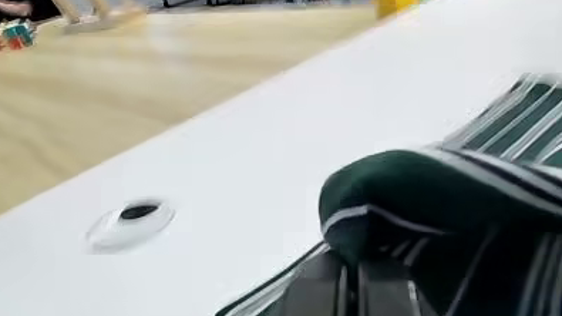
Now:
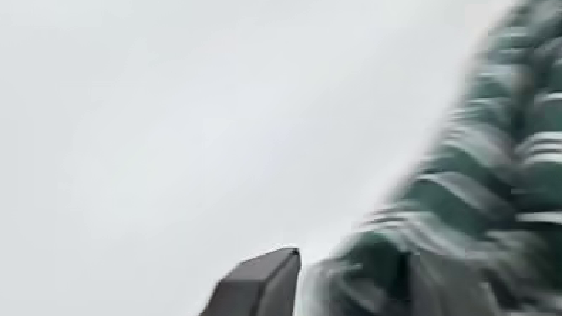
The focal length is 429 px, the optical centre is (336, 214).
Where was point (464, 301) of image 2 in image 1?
on the gripper
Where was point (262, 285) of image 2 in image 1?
on the gripper
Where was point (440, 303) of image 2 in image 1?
on the gripper
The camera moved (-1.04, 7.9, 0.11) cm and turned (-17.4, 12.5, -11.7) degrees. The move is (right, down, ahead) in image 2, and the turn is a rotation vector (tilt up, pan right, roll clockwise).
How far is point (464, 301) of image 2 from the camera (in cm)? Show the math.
Match in image 1: it moves with the camera, so can't triangulate
Depth by eye ≈ 6.7 cm
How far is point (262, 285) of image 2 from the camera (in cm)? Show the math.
Match in image 1: it moves with the camera, so can't triangulate
Depth by eye ≈ 7.1 cm
